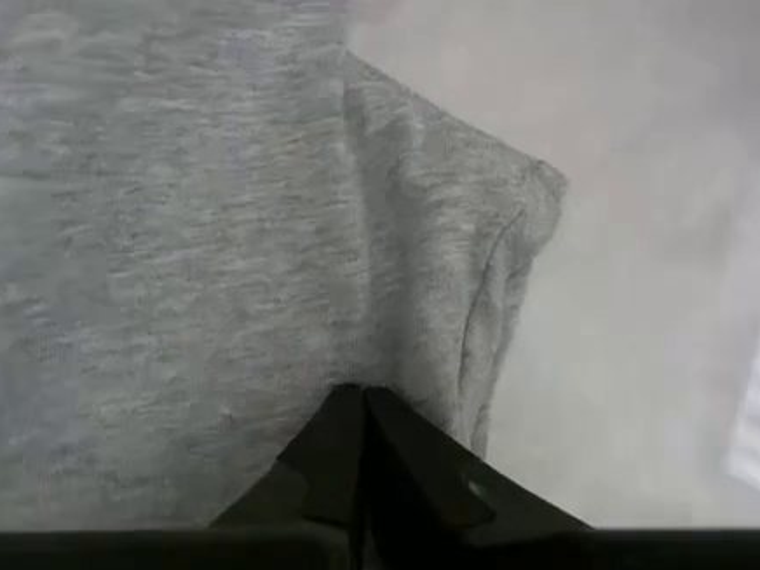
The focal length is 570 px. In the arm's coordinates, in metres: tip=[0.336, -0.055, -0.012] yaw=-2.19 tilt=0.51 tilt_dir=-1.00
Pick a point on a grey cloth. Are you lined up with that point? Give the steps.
Grey cloth: at (136, 223)
Where the gripper would land: (358, 417)
Gap right in the picture ≈ -0.043 m
Gap up in the picture ≈ 0.034 m
Picture right, in the arm's axes = (cos(yaw), sin(yaw)) = (cos(-2.19), sin(-2.19)) = (-0.580, -0.814)
Picture up, in the arm's axes = (-sin(yaw), cos(yaw)) = (0.814, -0.580)
Move = gap right * picture right + gap up * picture up = -0.043 * (-0.580, -0.814) + 0.034 * (0.814, -0.580) = (0.053, 0.015) m
Target = tip + move = (0.336, -0.055) + (0.053, 0.015) = (0.389, -0.040) m
Distance to move = sqrt(0.053^2 + 0.015^2) = 0.055 m
Lined up (within 0.02 m)? 0.055 >= 0.02, so no
